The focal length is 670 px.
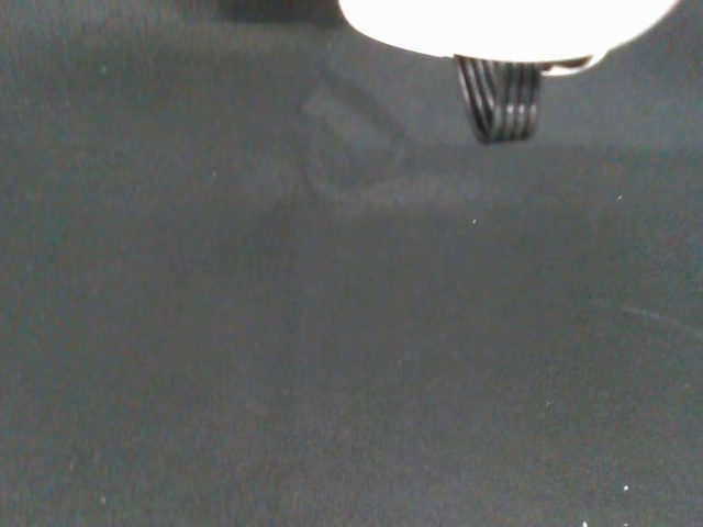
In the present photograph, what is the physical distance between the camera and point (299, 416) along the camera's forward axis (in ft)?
0.77

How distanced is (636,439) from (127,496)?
0.17 metres

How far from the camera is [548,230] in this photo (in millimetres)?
247

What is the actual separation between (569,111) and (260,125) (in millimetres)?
118

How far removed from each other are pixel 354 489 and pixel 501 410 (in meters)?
0.06

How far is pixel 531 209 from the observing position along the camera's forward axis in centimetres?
24.9

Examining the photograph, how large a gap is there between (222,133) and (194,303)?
0.219 ft

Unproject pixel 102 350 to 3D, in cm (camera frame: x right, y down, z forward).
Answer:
(-9.0, 3.1, 24.1)

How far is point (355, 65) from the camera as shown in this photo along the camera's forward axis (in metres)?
0.26

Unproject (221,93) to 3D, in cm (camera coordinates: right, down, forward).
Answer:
(-5.2, -6.6, 26.1)

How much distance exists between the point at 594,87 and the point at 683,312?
0.296ft

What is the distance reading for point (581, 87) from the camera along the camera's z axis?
0.847 feet

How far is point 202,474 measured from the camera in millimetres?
231

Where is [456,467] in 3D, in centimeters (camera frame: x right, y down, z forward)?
(3.5, 6.9, 23.0)

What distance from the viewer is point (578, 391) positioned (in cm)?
23.4

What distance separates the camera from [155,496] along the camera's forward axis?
23.0 cm

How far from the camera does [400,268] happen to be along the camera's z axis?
0.805 feet

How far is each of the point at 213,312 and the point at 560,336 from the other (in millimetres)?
124
